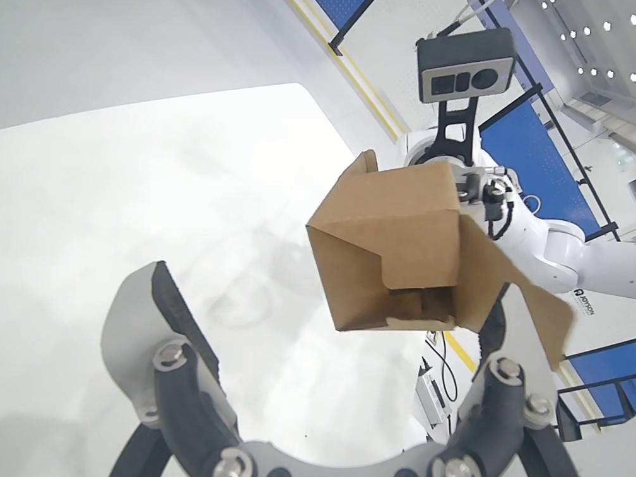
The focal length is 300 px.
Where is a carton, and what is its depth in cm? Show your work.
Position in the image: (399, 257)
Endpoints: (429, 330), (455, 184)
Span in pixels = √((455 − 429)² + (330 − 184)²) = 148 px
Physical span ≈ 8.7 cm
Distance from the camera = focal length × physical span / span in pixels = 300 × 8.7 / 148 = 17.6 cm
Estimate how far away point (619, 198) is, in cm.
428.9
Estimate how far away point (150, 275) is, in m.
0.093
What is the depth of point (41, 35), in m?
0.887
